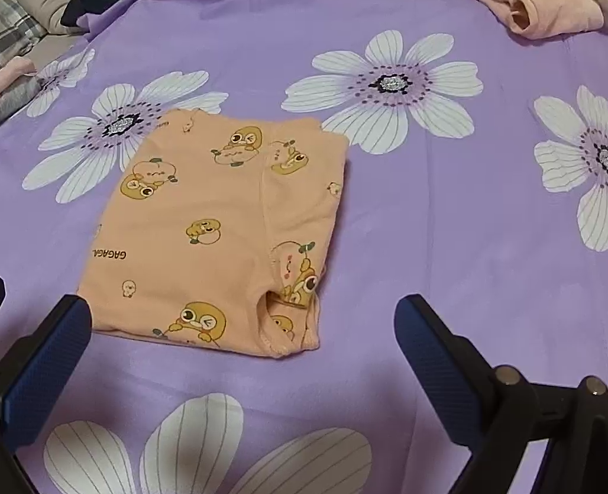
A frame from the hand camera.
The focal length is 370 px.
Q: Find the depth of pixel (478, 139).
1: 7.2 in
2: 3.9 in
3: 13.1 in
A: 3
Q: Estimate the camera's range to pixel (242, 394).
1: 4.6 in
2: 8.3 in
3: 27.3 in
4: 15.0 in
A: 2
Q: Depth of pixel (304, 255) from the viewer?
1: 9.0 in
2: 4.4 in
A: 1
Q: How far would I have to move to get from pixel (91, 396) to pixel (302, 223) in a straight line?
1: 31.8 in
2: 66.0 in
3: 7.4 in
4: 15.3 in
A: 3
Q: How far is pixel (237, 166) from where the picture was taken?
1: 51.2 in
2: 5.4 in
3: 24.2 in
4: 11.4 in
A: 4
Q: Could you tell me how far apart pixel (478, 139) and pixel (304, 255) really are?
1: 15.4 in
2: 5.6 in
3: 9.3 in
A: 3
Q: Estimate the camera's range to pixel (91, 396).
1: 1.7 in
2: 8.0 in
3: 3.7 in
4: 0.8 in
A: 2
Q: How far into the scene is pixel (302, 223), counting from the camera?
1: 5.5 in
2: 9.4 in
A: 2
